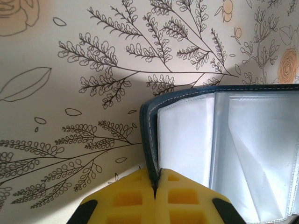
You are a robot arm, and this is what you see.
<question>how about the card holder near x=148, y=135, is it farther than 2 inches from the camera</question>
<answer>yes</answer>
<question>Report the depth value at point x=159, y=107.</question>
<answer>The depth is 0.090 metres.</answer>
